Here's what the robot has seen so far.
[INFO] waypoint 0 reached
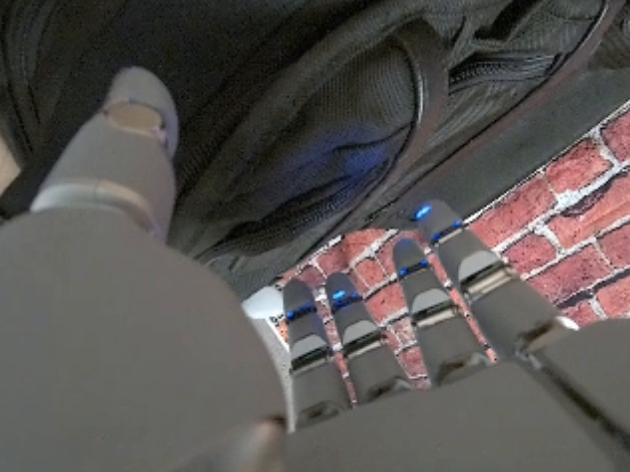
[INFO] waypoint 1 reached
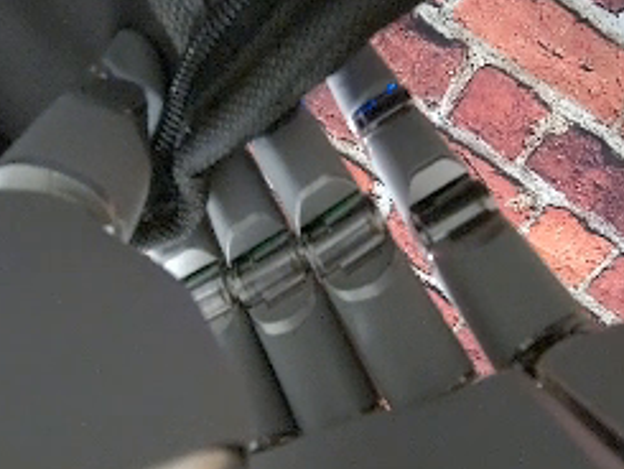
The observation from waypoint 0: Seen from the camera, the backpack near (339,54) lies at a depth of 158 millimeters.
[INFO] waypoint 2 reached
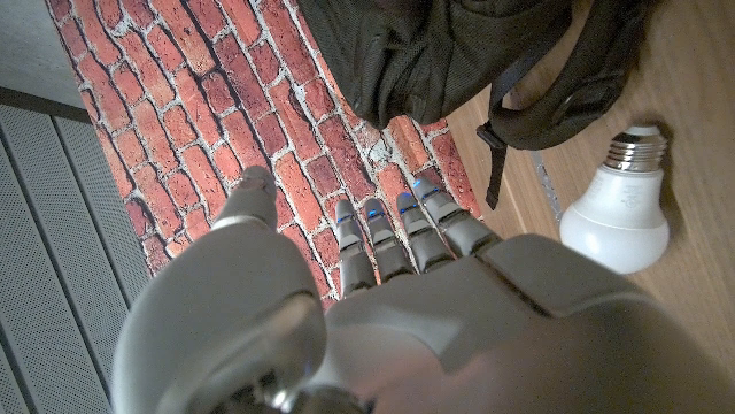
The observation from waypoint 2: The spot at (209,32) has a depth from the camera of 601 millimeters.
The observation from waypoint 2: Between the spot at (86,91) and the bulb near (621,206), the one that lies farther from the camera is the spot at (86,91).
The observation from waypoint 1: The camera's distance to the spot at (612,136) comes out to 583 millimeters.
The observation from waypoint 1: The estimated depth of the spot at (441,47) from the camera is 556 millimeters.
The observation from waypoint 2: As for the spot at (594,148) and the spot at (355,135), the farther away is the spot at (355,135).
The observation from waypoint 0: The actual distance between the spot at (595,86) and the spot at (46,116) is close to 379 millimeters.
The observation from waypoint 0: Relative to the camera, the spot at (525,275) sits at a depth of 780 millimeters.
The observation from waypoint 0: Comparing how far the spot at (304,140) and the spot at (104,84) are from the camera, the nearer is the spot at (304,140).
